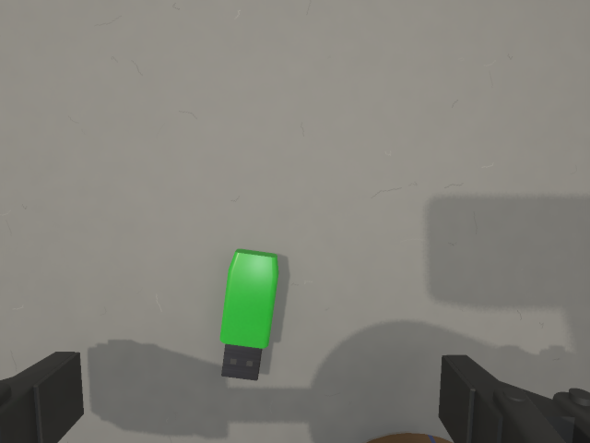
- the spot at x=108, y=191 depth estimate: 11.4 cm
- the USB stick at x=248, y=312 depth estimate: 11.1 cm
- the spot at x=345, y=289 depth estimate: 11.8 cm
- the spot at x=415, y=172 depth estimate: 11.4 cm
